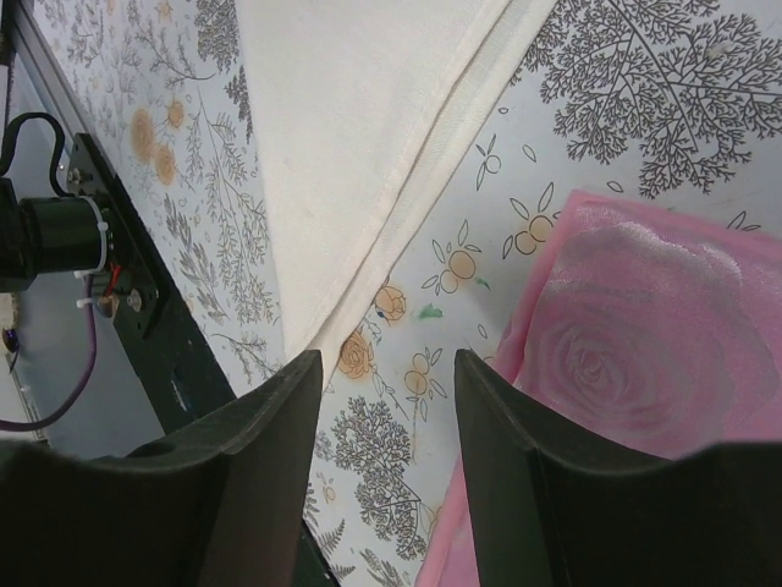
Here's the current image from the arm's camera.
fingertip-to-floral cloth at (637, 98) lateral offset - 0.08 metres to the right.
the floral cloth at (637, 98) offset from the fingertips along pointing direction - 0.06 metres.
